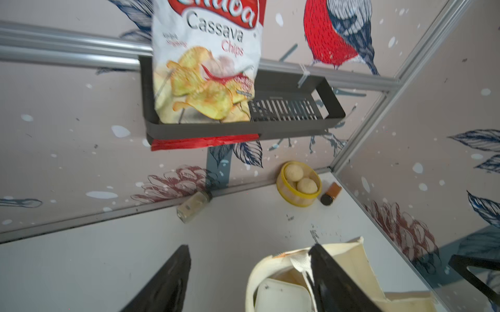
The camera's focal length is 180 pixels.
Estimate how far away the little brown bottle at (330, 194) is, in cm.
74.9
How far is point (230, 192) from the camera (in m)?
0.648
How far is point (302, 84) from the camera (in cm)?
43.8
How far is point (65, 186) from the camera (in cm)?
41.8
